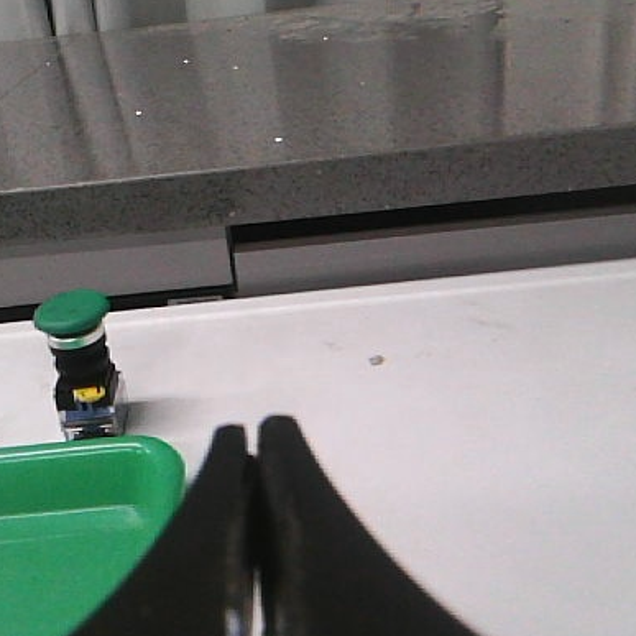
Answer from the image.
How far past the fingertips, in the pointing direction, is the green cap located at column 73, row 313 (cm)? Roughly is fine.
about 27 cm

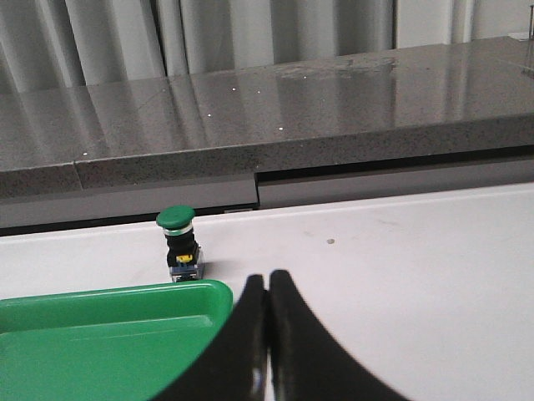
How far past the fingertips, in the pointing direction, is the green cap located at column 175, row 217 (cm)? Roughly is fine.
about 27 cm

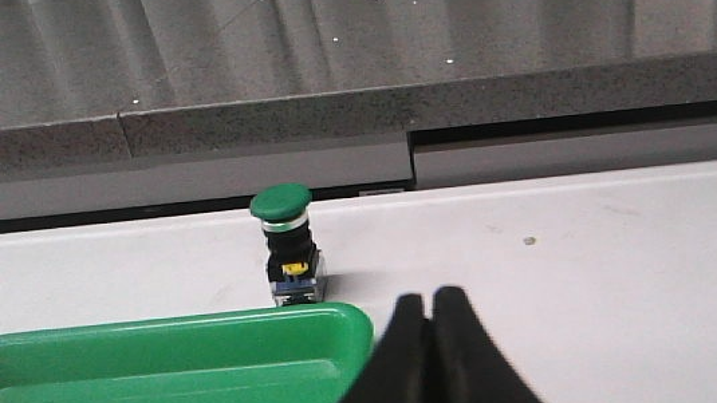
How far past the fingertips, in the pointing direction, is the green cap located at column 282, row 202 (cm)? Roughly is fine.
about 27 cm

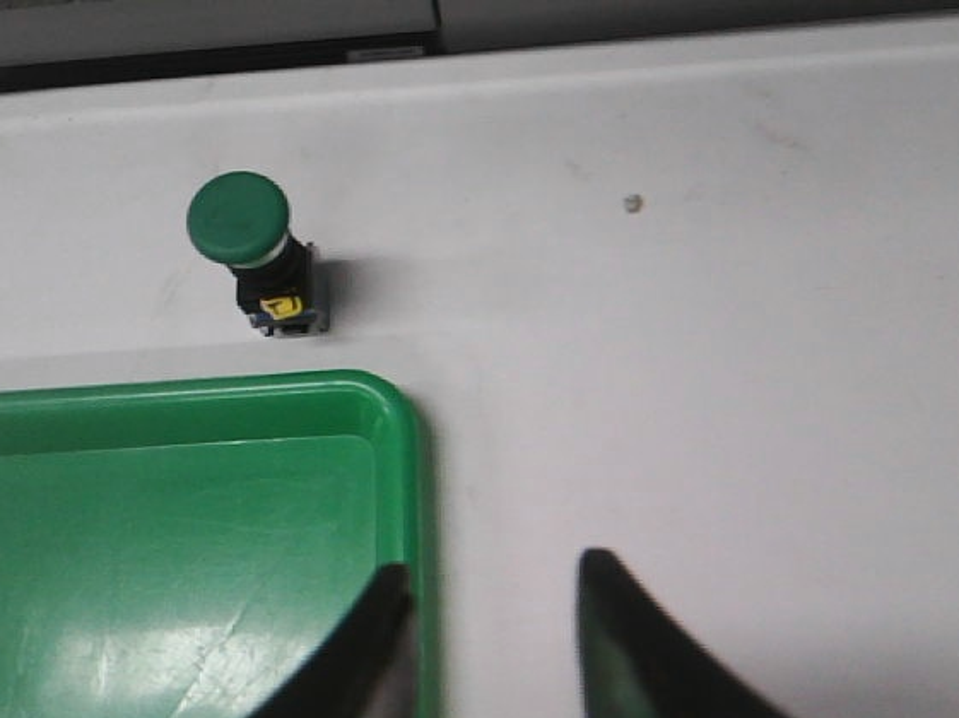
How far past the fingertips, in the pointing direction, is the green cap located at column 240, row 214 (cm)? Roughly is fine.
about 21 cm

